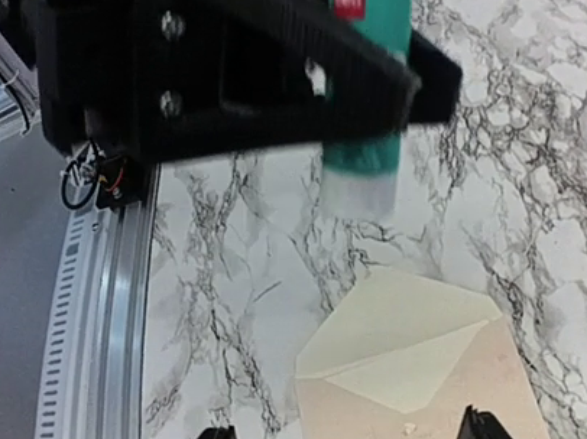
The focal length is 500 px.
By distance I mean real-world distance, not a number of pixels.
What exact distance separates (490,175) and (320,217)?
15.5cm

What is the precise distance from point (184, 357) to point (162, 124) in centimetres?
31.7

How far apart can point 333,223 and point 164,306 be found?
0.172 m

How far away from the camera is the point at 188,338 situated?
1.362 feet

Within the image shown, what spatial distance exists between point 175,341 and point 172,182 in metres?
0.192

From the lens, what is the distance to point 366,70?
0.314 ft

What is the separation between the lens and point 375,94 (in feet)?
0.318

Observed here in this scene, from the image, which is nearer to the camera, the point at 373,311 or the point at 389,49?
the point at 389,49

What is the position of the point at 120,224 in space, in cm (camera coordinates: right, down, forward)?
(-19.1, 0.7, 53.1)

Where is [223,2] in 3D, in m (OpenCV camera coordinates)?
(-0.017, -0.050, 0.106)

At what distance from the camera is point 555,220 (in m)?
0.362

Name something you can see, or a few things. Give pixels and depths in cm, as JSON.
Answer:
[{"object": "glue stick", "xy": [380, 3], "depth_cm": 9.8}, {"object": "envelope", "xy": [422, 409], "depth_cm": 31.8}]

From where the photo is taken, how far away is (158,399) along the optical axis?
0.391 m

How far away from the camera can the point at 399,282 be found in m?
0.381

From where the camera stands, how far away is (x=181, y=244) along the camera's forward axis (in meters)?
0.482

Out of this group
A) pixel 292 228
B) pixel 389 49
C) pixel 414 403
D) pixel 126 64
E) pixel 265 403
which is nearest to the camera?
pixel 389 49

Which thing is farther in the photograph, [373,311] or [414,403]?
[373,311]

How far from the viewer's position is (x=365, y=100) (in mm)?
99
